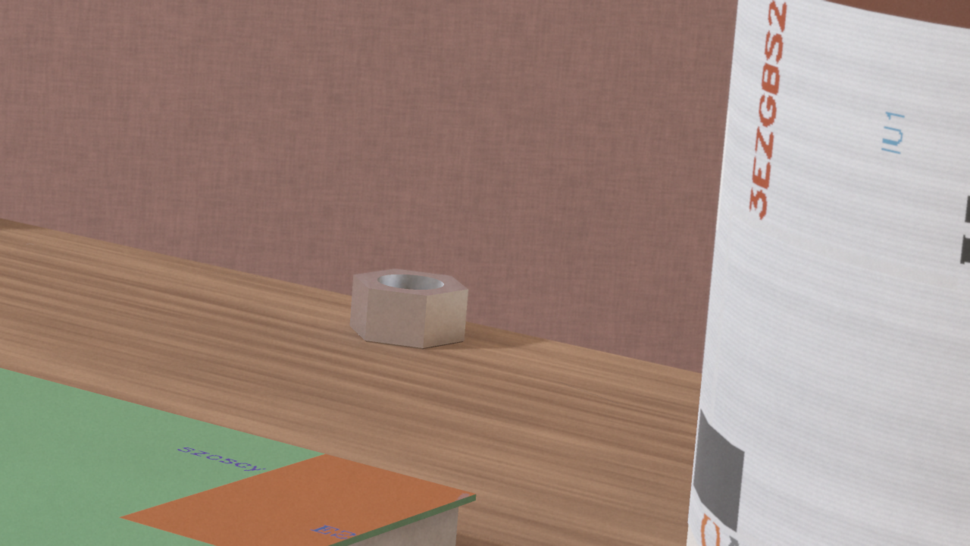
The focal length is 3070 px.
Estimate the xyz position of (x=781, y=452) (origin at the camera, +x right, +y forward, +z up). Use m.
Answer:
(0.029, 0.304, -0.018)

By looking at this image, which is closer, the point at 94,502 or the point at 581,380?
the point at 94,502

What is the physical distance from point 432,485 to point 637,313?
2.397 meters

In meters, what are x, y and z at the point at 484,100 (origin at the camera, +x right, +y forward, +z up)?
(0.000, 2.762, 0.155)

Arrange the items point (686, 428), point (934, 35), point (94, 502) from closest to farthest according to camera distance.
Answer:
point (934, 35)
point (94, 502)
point (686, 428)

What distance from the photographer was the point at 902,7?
0.941ft

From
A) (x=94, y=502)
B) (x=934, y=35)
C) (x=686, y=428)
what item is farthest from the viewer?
(x=686, y=428)

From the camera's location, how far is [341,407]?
52.1cm

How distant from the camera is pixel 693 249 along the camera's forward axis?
2.825m

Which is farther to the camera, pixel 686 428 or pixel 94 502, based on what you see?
pixel 686 428

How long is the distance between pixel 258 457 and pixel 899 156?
0.176 metres

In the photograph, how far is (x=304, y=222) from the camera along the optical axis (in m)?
2.761

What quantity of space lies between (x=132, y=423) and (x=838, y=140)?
0.617 feet

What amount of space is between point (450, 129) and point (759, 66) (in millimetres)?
2459

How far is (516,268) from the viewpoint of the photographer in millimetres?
2802

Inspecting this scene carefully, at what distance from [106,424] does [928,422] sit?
193 millimetres

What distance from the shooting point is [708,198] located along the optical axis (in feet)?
9.239

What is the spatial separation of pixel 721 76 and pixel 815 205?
2507 millimetres

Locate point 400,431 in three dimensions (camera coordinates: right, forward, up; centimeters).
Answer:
(-1.4, 50.9, -2.6)

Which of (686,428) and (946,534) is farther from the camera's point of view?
(686,428)

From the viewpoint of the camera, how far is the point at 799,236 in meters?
0.300

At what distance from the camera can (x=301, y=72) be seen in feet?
8.957

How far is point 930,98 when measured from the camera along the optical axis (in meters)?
0.285
